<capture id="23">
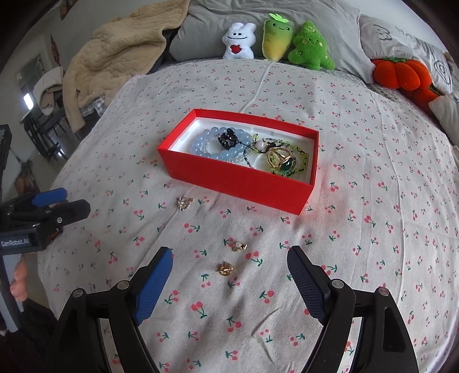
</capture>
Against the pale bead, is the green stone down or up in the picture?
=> up
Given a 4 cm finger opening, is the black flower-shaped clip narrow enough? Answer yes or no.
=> yes
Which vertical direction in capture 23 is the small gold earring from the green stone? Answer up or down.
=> down
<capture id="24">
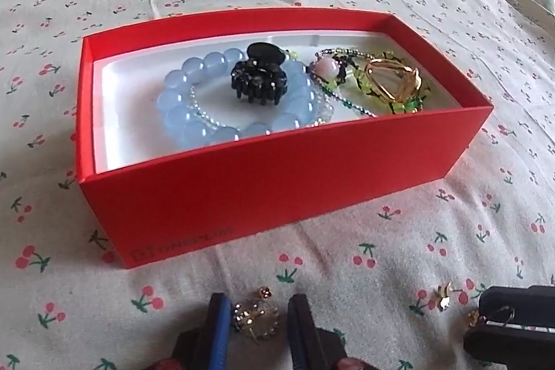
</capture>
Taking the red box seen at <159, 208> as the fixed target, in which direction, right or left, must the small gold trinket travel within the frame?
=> left
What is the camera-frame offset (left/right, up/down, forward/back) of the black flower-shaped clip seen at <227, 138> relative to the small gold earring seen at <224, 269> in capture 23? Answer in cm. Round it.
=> right: 0 cm, up: 14 cm, forward: 3 cm
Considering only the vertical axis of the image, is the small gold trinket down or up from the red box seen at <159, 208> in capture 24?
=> down
